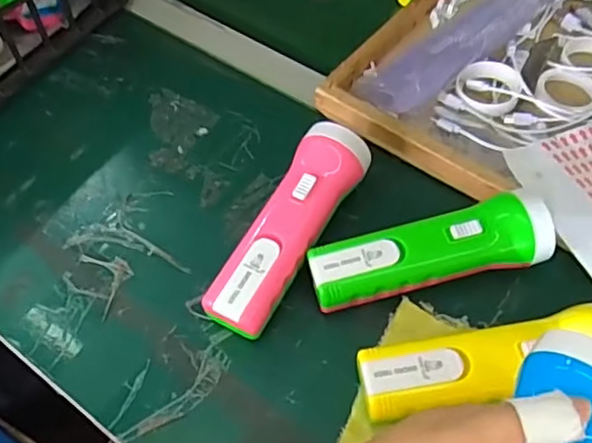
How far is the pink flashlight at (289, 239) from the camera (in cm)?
41.5
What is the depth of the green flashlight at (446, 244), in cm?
39.8
